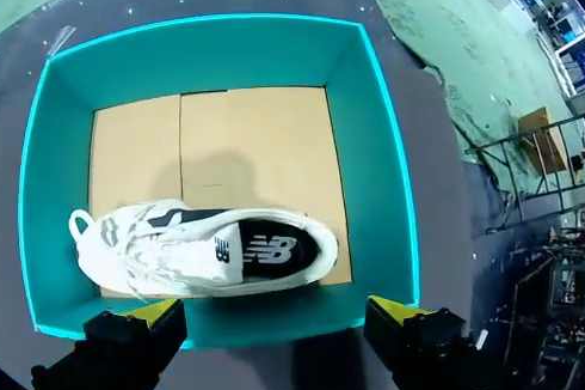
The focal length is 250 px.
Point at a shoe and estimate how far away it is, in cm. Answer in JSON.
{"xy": [156, 249], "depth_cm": 21.0}
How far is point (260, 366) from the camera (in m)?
0.300
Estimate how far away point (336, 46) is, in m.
0.250
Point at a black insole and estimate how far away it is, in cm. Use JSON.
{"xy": [278, 249], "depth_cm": 26.5}
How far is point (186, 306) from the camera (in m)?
0.252
